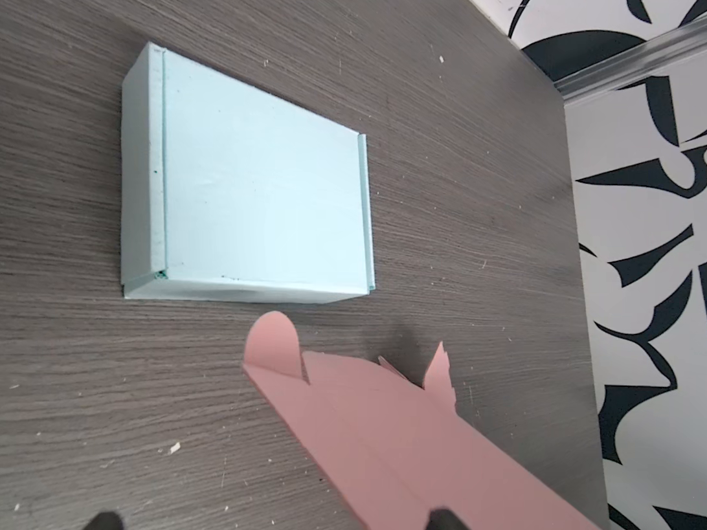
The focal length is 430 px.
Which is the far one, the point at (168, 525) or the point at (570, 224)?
the point at (570, 224)

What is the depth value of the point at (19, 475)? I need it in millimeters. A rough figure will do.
~155 millimetres

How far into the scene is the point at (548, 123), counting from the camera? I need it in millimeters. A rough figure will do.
~739 millimetres

